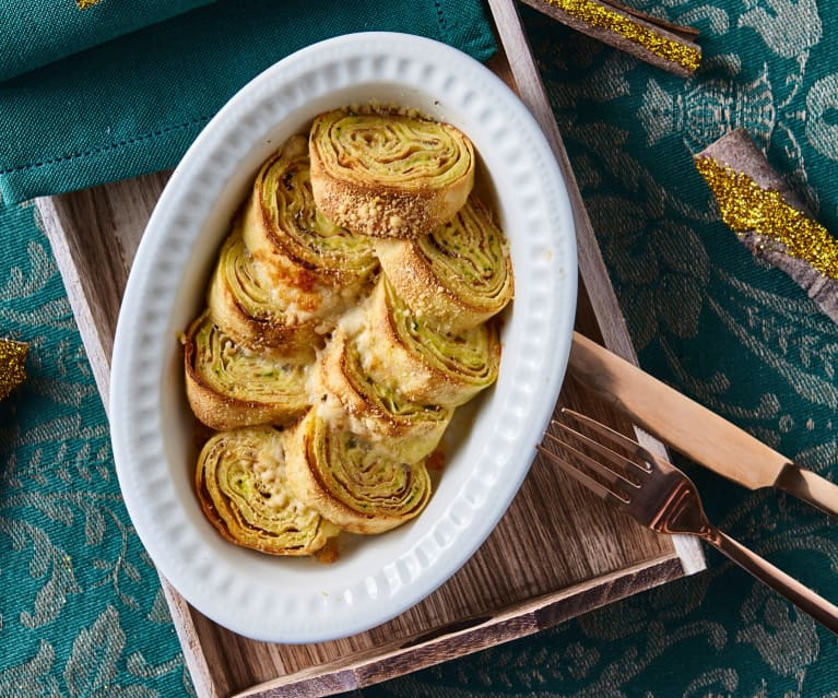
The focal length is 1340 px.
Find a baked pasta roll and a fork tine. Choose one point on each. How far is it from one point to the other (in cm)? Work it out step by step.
Baked pasta roll: at (388, 170), depth ≈ 51.1 cm
Fork tine: at (601, 451), depth ≈ 53.9 cm
Offset across the image ≈ 13.8 cm
Depth offset = 53.9 - 51.1 = 2.8 cm
Total distance = √(offset across the image² + depth offset²) = √(13.8² + 2.8²) = 14.1 cm
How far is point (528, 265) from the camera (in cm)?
51.6
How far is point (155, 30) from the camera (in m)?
0.556
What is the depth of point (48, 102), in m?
0.557
